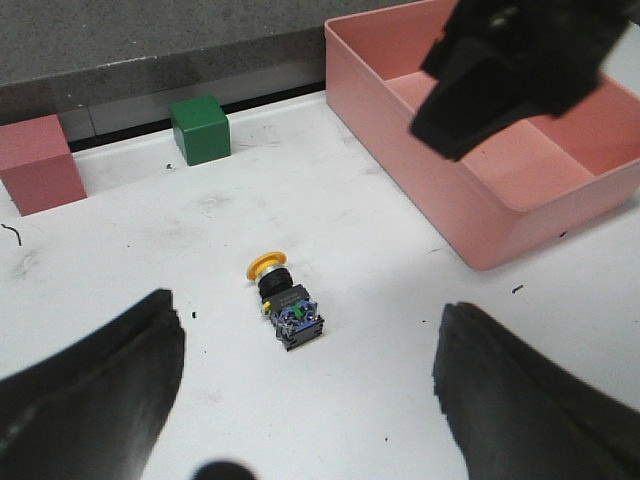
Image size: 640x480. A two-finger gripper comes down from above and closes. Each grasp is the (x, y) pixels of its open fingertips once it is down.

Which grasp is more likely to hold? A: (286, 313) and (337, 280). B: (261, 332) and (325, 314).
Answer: B

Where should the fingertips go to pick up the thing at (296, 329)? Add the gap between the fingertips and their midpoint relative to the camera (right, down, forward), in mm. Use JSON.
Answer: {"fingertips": [[261, 334], [321, 306]], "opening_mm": 56, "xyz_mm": [-23, 85, 405]}

